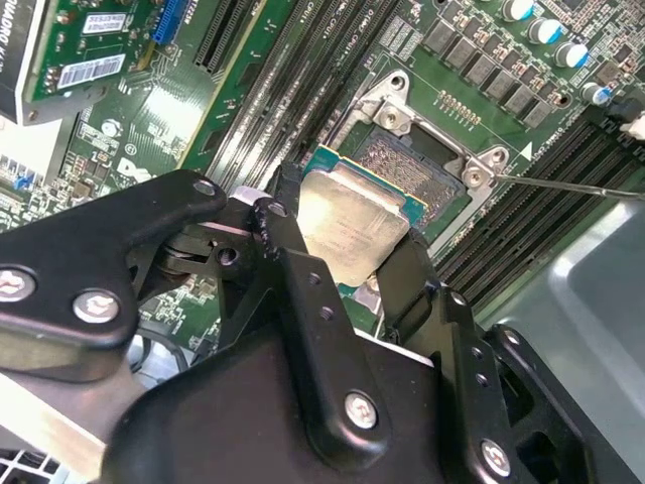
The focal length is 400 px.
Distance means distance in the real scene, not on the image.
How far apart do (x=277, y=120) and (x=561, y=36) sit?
0.377 feet

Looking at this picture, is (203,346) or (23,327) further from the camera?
(203,346)

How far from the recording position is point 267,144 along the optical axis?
0.571 feet

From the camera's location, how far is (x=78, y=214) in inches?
2.90

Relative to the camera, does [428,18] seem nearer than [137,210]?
No

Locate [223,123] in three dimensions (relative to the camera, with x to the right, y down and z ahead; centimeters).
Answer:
(-3.9, -4.6, 15.8)

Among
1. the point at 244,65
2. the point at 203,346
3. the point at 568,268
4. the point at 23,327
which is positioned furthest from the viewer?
the point at 203,346

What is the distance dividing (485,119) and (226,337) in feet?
0.452

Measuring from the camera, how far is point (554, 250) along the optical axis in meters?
0.198

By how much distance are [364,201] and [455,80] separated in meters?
0.068

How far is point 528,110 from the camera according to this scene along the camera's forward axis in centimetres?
16.0

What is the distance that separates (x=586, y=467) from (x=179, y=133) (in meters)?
0.176

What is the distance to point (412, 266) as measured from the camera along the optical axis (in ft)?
0.447

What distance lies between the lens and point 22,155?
17.5 centimetres

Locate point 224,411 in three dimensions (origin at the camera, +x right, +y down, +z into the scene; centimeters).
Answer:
(-1.4, 2.5, 5.8)

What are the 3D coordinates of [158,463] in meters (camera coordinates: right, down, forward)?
(-0.020, 0.027, 0.048)

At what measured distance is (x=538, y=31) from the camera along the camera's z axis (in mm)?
144

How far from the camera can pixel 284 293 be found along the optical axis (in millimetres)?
81

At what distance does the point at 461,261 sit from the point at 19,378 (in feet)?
0.611

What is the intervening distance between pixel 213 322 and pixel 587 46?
21.9 centimetres

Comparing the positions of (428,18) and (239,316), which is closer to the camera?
(239,316)

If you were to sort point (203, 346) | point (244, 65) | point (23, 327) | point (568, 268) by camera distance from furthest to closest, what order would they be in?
point (203, 346) → point (568, 268) → point (244, 65) → point (23, 327)

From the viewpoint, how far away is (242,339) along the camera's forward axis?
7.4cm
